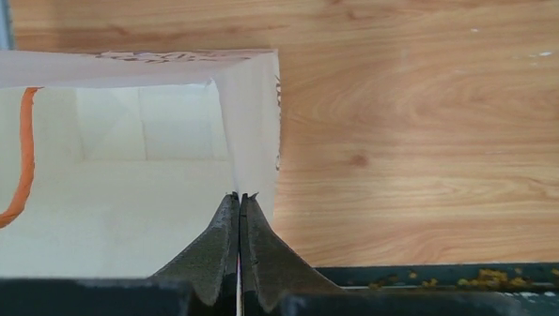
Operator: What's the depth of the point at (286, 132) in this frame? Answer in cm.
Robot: It's 41.4 cm away.
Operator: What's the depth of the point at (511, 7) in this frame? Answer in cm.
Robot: It's 39.4 cm away.
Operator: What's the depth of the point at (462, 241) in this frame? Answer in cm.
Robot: It's 43.8 cm away.
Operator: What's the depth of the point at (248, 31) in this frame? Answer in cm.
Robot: It's 39.4 cm away.
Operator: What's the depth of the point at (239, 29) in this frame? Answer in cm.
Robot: It's 39.3 cm away.
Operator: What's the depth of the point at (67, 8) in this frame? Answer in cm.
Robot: It's 38.6 cm away.
